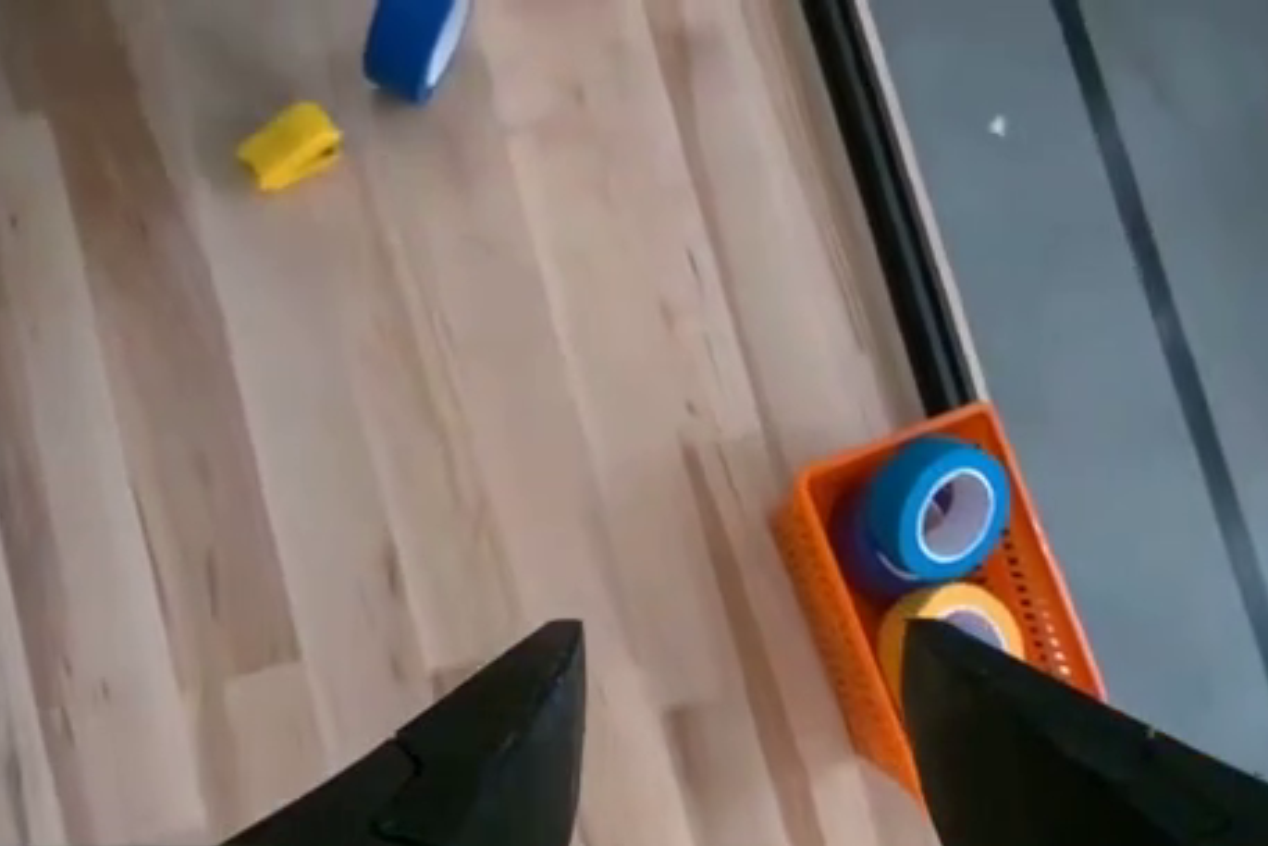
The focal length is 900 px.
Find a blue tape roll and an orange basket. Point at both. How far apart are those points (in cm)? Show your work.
Blue tape roll: pixel (936, 503), depth ≈ 41.0 cm
Orange basket: pixel (1022, 578), depth ≈ 42.4 cm
Difference across the image ≈ 5.7 cm
Depth difference = 42.4 − 41.0 = 1.4 cm
Total distance = √(difference across the image² + depth difference²) = √(5.7² + 1.4²) = 5.9 cm
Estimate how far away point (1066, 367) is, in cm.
164.0
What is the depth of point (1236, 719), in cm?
165.2
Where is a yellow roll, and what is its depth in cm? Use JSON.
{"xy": [961, 594], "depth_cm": 39.8}
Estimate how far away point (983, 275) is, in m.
1.60
